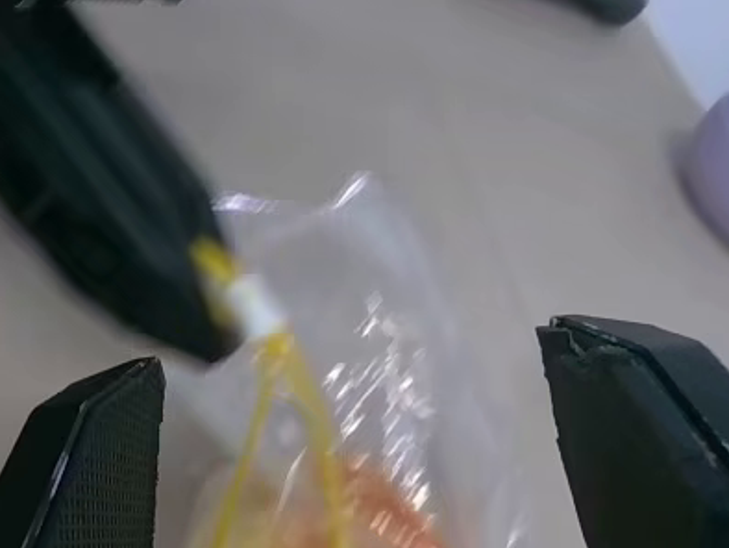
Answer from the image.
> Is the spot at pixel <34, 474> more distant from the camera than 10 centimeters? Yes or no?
No
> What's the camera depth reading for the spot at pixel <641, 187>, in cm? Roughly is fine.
49 centimeters.
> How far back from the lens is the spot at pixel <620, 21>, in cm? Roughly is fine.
Its depth is about 59 centimeters.
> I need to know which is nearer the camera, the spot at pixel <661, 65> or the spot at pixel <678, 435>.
The spot at pixel <678, 435> is nearer.
